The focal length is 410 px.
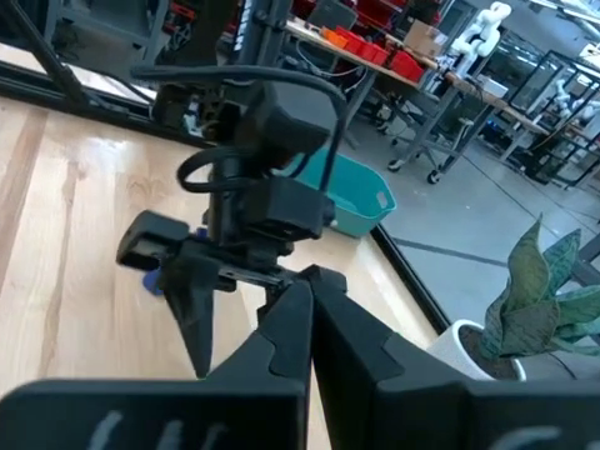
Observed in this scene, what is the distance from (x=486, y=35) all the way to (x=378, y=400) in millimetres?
3965

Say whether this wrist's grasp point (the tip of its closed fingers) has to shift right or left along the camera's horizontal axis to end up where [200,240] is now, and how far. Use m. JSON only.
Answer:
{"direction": "left", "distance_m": 0.070}

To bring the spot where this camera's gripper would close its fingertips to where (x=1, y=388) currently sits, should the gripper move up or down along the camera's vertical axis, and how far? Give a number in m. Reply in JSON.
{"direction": "down", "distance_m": 0.096}

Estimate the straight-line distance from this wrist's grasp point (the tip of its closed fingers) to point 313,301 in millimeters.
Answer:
18

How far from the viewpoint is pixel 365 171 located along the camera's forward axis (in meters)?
0.742

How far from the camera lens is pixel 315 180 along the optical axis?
742 millimetres

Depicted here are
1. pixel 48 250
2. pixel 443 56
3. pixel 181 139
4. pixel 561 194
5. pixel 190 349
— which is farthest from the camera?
pixel 561 194

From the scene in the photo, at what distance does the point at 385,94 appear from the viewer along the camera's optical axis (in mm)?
4326

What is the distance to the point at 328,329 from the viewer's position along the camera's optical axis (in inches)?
3.24

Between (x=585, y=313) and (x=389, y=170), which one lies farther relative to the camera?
(x=389, y=170)

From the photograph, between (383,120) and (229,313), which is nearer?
(229,313)

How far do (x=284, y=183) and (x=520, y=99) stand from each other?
507.1 cm

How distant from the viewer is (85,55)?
2.556 meters

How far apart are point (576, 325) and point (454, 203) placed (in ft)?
12.485

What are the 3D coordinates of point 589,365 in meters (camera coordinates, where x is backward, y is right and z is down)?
(-2.657, 1.801, 0.880)

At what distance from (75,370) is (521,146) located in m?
5.521

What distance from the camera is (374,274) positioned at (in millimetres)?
631

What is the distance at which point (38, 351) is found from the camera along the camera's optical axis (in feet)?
0.973

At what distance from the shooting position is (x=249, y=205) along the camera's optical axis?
0.287m

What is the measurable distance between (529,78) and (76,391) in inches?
208.38

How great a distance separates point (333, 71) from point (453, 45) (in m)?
1.022

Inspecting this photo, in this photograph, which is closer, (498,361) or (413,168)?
(498,361)

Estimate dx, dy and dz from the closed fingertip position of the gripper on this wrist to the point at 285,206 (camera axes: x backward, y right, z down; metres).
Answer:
(-0.163, -0.012, -0.031)

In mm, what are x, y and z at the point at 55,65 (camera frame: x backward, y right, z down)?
(-531, -339, -221)

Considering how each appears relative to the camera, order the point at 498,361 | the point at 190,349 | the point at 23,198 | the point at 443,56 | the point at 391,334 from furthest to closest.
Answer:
the point at 443,56
the point at 498,361
the point at 23,198
the point at 190,349
the point at 391,334

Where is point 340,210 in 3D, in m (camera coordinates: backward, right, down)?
(-0.640, 0.062, -0.022)

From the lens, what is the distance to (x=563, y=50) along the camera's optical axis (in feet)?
15.363
